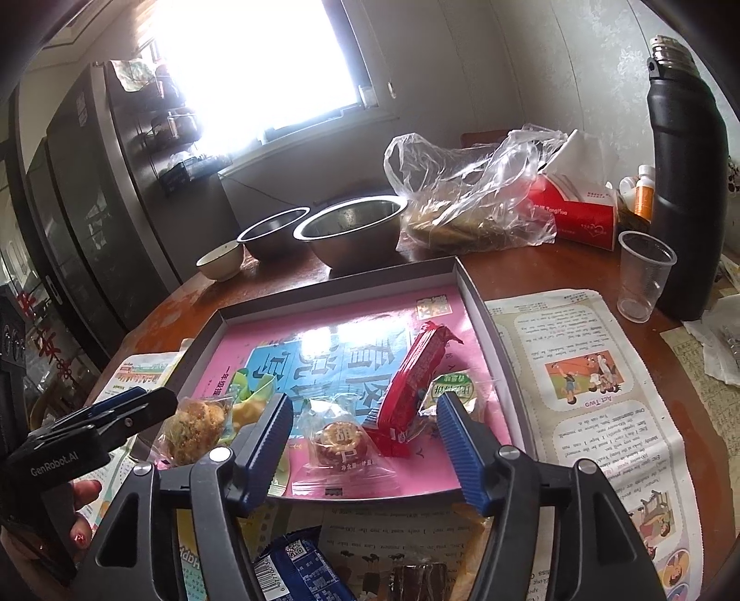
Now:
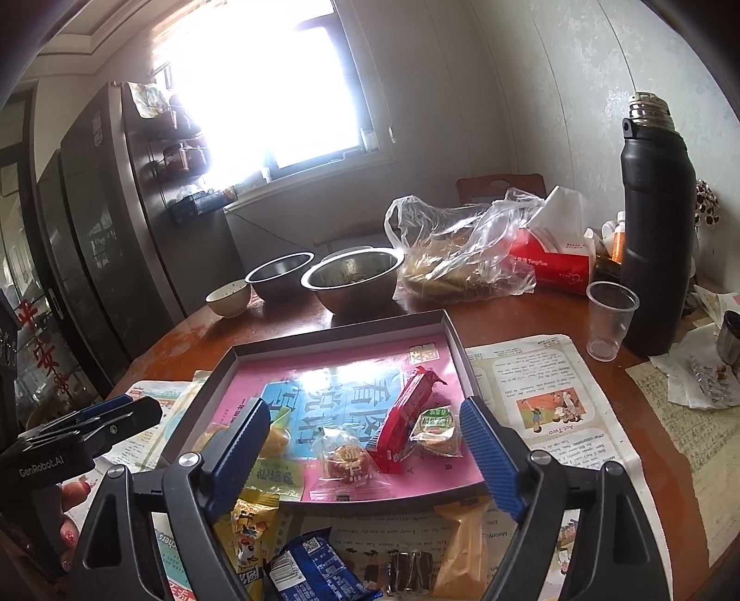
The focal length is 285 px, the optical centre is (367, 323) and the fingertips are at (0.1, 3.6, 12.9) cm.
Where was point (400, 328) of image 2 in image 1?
[405, 278]
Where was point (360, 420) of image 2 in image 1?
[358, 388]
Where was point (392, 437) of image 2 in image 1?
[396, 411]
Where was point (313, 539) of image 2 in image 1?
[298, 542]
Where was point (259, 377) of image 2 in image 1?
[246, 341]
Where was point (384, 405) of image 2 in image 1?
[387, 369]
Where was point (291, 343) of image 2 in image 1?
[282, 301]
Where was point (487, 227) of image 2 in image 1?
[503, 163]
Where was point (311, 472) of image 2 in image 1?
[299, 454]
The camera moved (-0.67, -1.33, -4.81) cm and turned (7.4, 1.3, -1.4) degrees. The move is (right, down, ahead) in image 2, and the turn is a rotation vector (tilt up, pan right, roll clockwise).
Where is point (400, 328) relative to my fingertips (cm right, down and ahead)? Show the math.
Same point in image 1: (405, 278)
Lens distortion: small
Without the rotation = (405, 278) rotated by (-7.4, -1.3, 1.4) degrees = (399, 316)
Parallax in y = 316 - 328 = -12 px
Pixels from centre = 316 - 323 = -7 px
Depth = (focal length × move down - pixels from centre × move ahead) / parallax = (285 × (-1.33) - (-7) × (-4.81)) / (-12) = (-379.05 - 33.67) / (-12) = -412.72 / (-12) = 34.4 cm
Right of the camera = (x - centre x) × depth / focal length = (400 - 367) × 34.4 / 285 = 4.0 cm
Down from the camera = (y - centre y) × depth / focal length = (328 - 323) × 34.4 / 285 = 0.6 cm
From the fingertips = (right, down, depth) - fingertips = (4.0, 0.6, 34.4) - (0.1, 3.6, 12.9) = (3.9, -3.0, 21.5) cm
Is that point where the fingertips would close? no
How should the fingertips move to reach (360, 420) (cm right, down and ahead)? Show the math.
Same point in image 1: (358, 388)
Lens distortion: small
Without the rotation = (358, 388) rotated by (-7.4, -1.3, 1.4) degrees = (349, 428)
Parallax in x = 349 - 360 = -11 px
Pixels from centre = 349 - 367 = -18 px
Depth = (focal length × move right - pixels from centre × move ahead) / parallax = (285 × (-0.67) - (-18) × (-4.81)) / (-11) = (-190.95 - 86.58) / (-11) = -277.53 / (-11) = 25.2 cm
Right of the camera ≈ -0.6 cm
Down from the camera ≈ 9.0 cm
From the fingertips = (right, down, depth) - fingertips = (-0.6, 9.0, 25.2) - (0.1, 3.6, 12.9) = (-0.7, 5.4, 12.3) cm
Is that point where the fingertips would close? no
